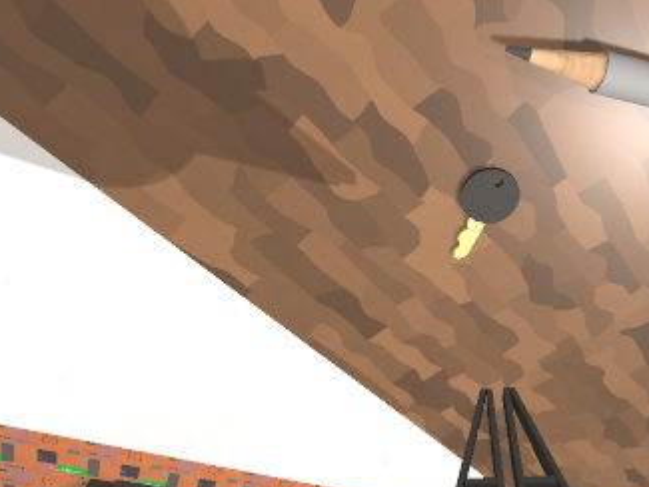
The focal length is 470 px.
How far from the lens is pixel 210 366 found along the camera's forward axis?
26.2cm

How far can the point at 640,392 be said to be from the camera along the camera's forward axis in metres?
0.229

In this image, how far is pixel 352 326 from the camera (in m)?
0.233

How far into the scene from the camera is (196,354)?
259mm

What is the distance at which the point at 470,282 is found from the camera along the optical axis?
208mm

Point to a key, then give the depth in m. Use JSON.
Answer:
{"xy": [486, 204], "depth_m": 0.182}

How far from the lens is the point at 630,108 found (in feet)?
0.505

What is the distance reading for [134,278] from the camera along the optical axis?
23.6 centimetres

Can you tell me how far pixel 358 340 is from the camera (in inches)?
9.34
